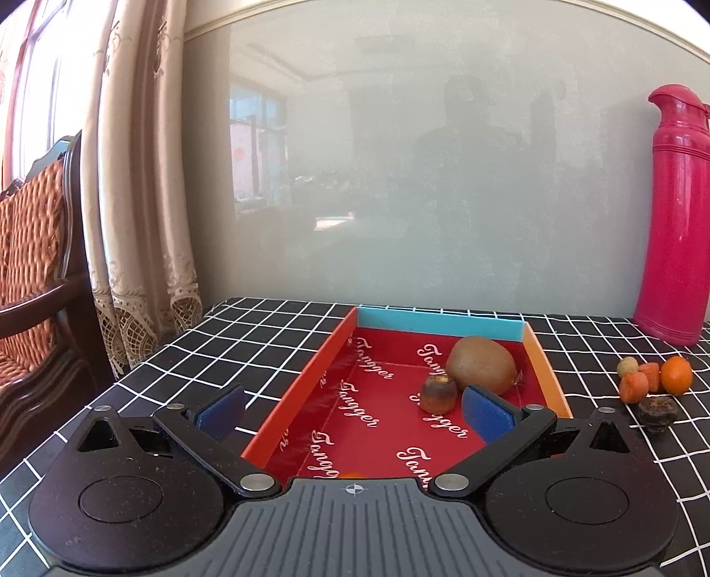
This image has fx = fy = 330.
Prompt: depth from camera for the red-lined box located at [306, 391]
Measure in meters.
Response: 0.218 meters

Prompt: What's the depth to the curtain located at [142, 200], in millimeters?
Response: 479 millimeters

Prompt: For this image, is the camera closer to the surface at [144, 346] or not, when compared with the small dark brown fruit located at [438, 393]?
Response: no

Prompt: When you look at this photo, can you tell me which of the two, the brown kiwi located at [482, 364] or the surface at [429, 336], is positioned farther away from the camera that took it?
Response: the surface at [429, 336]

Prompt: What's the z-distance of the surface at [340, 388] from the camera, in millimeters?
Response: 287 millimeters

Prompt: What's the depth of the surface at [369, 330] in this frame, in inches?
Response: 12.9 inches

